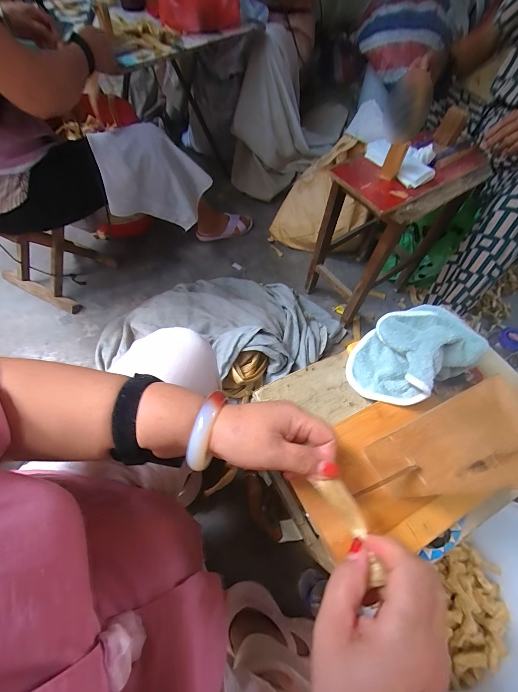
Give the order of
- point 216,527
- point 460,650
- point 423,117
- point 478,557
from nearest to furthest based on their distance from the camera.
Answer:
1. point 460,650
2. point 478,557
3. point 216,527
4. point 423,117

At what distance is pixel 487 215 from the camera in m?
0.77

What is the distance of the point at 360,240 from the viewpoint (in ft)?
3.58

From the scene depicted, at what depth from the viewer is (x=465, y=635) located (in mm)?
516

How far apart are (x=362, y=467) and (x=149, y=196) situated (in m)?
0.90

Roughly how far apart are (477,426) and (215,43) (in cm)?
139.8

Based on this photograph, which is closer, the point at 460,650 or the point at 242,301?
the point at 460,650

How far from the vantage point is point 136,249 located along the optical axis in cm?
114.5

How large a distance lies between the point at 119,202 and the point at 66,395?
82.3 centimetres

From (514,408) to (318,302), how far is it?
934 millimetres

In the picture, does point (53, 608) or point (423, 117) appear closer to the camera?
point (53, 608)

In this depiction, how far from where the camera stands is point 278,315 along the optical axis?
35.51 inches

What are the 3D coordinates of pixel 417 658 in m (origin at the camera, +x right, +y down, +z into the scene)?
(0.086, 0.170, 0.160)

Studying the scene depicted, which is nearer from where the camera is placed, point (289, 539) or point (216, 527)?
point (289, 539)

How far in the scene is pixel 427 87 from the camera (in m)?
0.91

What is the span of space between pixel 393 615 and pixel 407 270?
3.461ft

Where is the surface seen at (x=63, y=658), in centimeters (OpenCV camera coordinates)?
(-10.7, 17.0, 16.0)

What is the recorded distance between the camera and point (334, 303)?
1.07 metres

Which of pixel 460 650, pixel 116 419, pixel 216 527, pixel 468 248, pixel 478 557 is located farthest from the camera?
pixel 468 248

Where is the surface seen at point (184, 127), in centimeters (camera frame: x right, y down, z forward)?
(-37.7, -110.5, 148.6)

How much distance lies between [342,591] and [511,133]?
106.0 centimetres

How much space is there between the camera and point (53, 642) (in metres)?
0.16

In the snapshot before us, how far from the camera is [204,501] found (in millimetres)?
722
